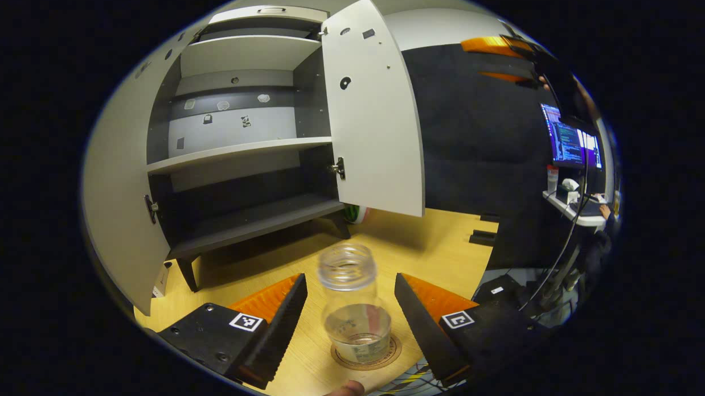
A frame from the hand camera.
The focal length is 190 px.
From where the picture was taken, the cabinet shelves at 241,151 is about 316 mm away.
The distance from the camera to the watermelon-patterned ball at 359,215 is 629 mm.
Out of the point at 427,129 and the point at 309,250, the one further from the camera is the point at 427,129.
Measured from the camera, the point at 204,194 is 438 mm away.
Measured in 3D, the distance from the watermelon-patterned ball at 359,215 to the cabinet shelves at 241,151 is 441 mm.
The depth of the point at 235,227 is 372 mm.
